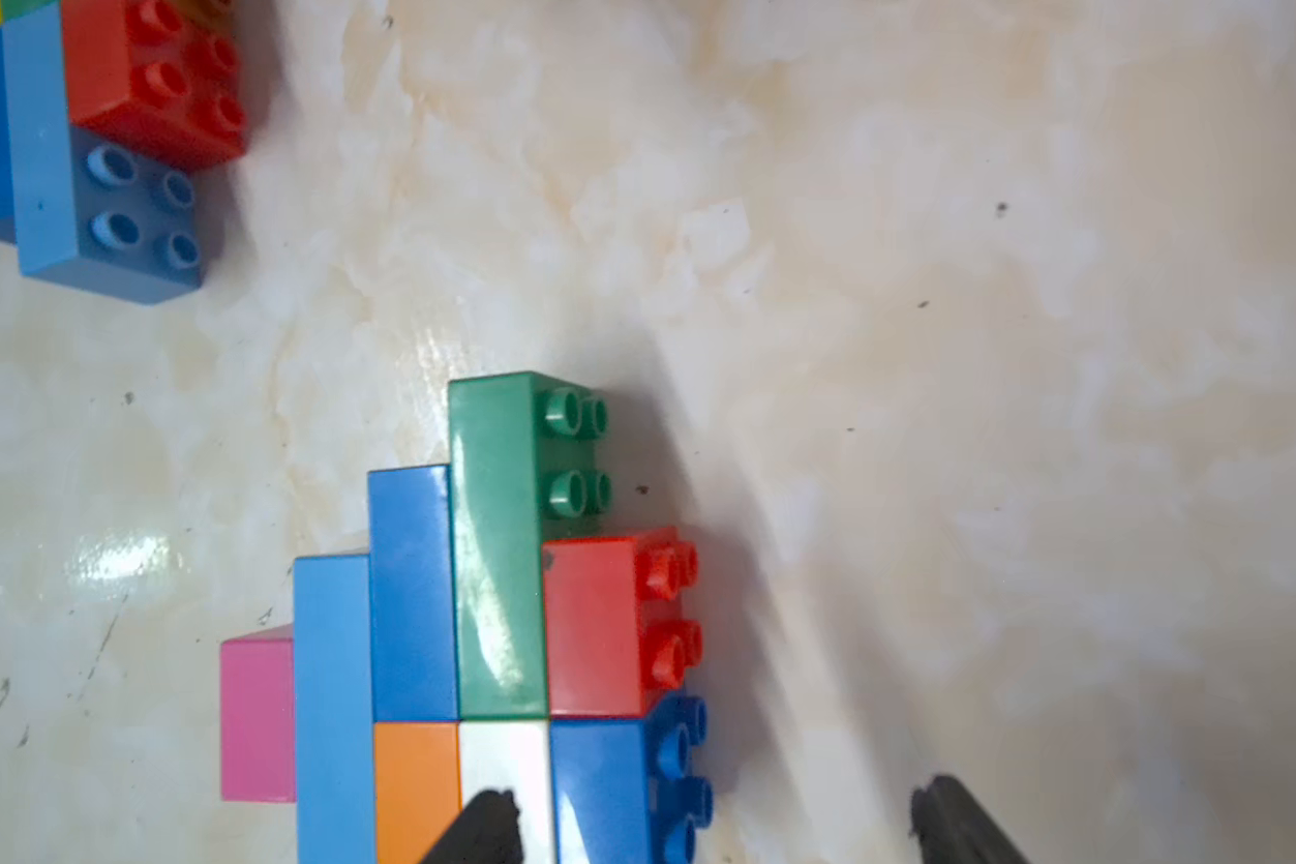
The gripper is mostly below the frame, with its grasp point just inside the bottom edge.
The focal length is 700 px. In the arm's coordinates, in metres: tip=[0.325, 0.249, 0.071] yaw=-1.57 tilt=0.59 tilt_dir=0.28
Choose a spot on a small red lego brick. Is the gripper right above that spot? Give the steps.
Small red lego brick: pixel (621, 636)
Going straight down, the gripper lands at: (773, 705)
Offset right in the picture ≈ -0.026 m
Offset up in the picture ≈ 0.018 m
Picture right, in the arm's axes = (cos(yaw), sin(yaw)) = (cos(-1.57), sin(-1.57)) = (0.001, -1.000)
Picture up, in the arm's axes = (-sin(yaw), cos(yaw)) = (1.000, 0.001)
Move = offset right * picture right + offset up * picture up = -0.026 * (0.001, -1.000) + 0.018 * (1.000, 0.001) = (0.018, 0.026) m
Goal = tip + move = (0.325, 0.249) + (0.018, 0.026) = (0.343, 0.275) m
Length of the move = sqrt(0.018^2 + 0.026^2) = 0.032 m
Lined up (within 0.02 m)? 0.032 >= 0.02, so no
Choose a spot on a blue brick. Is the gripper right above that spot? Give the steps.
Blue brick: pixel (414, 662)
Going straight down, the gripper lands at: (773, 705)
Offset right in the picture ≈ -0.071 m
Offset up in the picture ≈ 0.011 m
Picture right, in the arm's axes = (cos(yaw), sin(yaw)) = (cos(-1.57), sin(-1.57)) = (0.001, -1.000)
Picture up, in the arm's axes = (-sin(yaw), cos(yaw)) = (1.000, 0.001)
Move = offset right * picture right + offset up * picture up = -0.071 * (0.001, -1.000) + 0.011 * (1.000, 0.001) = (0.011, 0.071) m
Goal = tip + move = (0.325, 0.249) + (0.011, 0.071) = (0.336, 0.320) m
Length of the move = sqrt(0.011^2 + 0.071^2) = 0.072 m
Lined up (within 0.02 m)? 0.072 >= 0.02, so no
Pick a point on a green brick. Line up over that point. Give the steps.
Green brick: pixel (531, 494)
Going straight down, the gripper lands at: (773, 705)
Offset right in the picture ≈ -0.045 m
Offset up in the picture ≈ 0.043 m
Picture right, in the arm's axes = (cos(yaw), sin(yaw)) = (cos(-1.57), sin(-1.57)) = (0.001, -1.000)
Picture up, in the arm's axes = (-sin(yaw), cos(yaw)) = (1.000, 0.001)
Move = offset right * picture right + offset up * picture up = -0.045 * (0.001, -1.000) + 0.043 * (1.000, 0.001) = (0.043, 0.045) m
Goal = tip + move = (0.325, 0.249) + (0.043, 0.045) = (0.368, 0.294) m
Length of the move = sqrt(0.043^2 + 0.045^2) = 0.062 m
Lined up before the move (within 0.02 m)? 0.062 >= 0.02, so no
